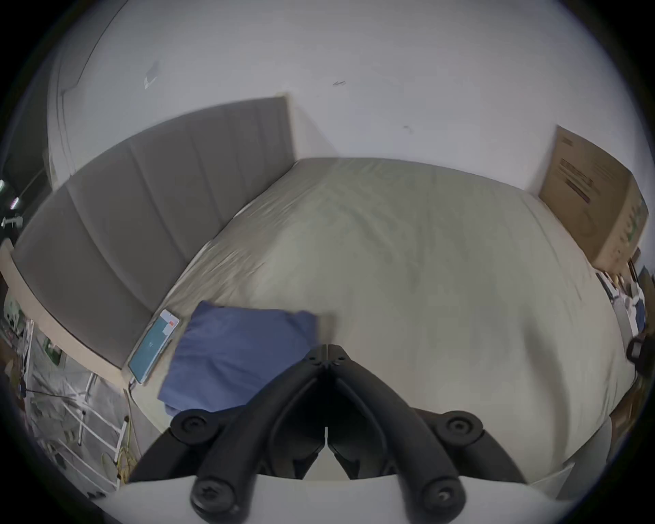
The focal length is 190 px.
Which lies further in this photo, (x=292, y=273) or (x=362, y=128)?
(x=362, y=128)

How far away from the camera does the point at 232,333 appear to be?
273mm

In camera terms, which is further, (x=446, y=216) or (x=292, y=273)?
(x=446, y=216)

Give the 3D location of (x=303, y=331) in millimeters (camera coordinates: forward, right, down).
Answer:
(272, -35, 100)

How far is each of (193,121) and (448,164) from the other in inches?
42.07

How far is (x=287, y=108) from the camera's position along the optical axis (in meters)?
0.71

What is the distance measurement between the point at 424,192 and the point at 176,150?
720 millimetres

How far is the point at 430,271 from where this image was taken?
0.34 metres

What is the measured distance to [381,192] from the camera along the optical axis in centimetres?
57.9

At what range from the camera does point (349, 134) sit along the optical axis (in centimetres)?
82.8

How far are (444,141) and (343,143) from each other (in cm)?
51.2

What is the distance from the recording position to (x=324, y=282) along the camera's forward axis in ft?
1.14

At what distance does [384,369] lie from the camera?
23.1cm

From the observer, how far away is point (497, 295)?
0.28 meters

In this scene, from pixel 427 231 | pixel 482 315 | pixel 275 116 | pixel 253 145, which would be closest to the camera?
pixel 482 315

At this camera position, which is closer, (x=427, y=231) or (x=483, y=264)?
(x=483, y=264)

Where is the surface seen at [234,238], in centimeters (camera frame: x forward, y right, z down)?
(47.1, -24.4, -6.5)

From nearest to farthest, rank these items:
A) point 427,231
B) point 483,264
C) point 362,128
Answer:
point 483,264, point 427,231, point 362,128

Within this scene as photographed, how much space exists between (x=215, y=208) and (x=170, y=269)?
21.1 centimetres

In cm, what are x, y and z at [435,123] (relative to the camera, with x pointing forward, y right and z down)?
(66.7, 51.0, -66.0)

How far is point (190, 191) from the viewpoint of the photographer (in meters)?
0.38

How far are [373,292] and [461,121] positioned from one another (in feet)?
3.13

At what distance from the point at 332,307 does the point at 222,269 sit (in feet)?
0.86
